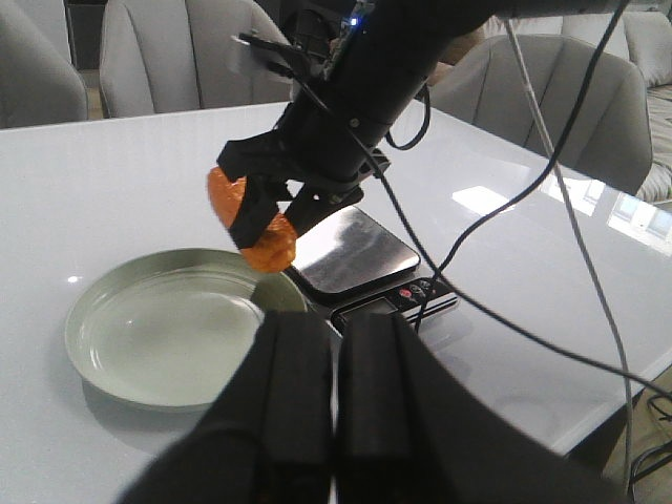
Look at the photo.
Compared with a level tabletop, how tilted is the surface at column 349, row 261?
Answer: about 2 degrees
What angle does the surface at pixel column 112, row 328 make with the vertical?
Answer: about 78 degrees
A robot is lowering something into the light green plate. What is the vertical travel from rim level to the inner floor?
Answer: about 0.8 inches
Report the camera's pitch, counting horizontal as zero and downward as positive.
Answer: about 33 degrees
